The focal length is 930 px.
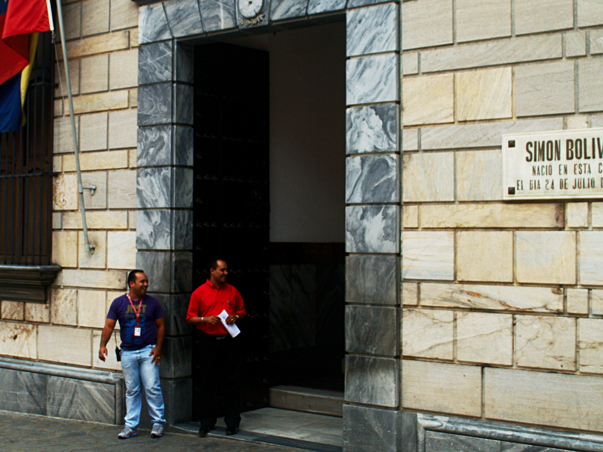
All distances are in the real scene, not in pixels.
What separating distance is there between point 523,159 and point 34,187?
18.2 ft

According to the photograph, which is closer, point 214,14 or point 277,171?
point 214,14

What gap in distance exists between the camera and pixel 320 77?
11251mm

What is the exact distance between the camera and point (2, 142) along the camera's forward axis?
10408mm

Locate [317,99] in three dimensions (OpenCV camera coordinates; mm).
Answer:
(191, -1521, 11148)

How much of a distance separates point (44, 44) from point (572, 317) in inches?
250

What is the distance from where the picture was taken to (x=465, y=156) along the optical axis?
712 centimetres

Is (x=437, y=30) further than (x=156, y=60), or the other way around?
(x=156, y=60)

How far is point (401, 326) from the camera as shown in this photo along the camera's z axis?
7.42m

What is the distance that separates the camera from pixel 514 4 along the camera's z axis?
271 inches

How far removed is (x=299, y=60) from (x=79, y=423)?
15.6 feet

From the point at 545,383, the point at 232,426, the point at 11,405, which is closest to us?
the point at 545,383

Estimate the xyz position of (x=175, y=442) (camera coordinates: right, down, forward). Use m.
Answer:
(-1.13, 1.93, 8.32)

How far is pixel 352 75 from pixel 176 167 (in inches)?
83.4

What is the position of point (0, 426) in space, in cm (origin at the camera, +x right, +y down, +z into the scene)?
(-301, 201, 920)

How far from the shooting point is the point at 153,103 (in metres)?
8.98

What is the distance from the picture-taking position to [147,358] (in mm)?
8494

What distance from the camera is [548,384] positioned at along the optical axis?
22.1 ft

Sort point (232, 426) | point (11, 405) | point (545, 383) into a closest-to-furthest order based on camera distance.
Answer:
1. point (545, 383)
2. point (232, 426)
3. point (11, 405)

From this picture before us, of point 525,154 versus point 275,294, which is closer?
point 525,154

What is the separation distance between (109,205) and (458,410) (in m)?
4.18

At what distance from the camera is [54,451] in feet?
26.0

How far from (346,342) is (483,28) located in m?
2.79
